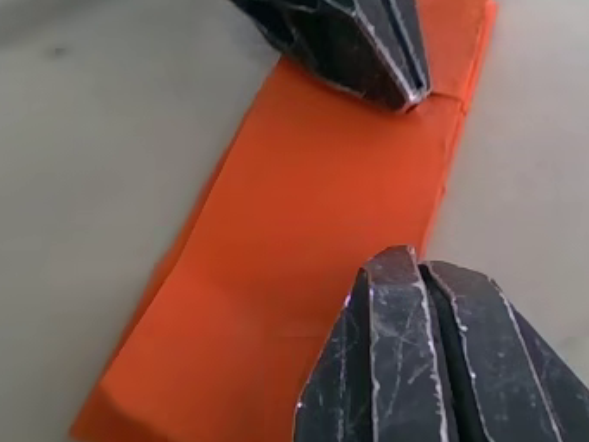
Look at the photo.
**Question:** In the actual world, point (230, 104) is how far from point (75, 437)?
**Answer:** Roughly 0.066 m

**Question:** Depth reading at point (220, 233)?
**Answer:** Roughly 0.109 m

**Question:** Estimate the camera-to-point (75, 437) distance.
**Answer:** Roughly 0.096 m

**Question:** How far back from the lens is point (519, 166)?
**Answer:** Roughly 0.126 m

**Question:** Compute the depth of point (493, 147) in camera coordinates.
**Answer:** Roughly 0.129 m

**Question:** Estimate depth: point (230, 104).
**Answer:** Roughly 0.133 m

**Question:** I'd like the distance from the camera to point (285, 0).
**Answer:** Roughly 0.115 m

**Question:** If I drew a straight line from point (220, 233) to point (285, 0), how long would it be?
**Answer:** Roughly 0.041 m

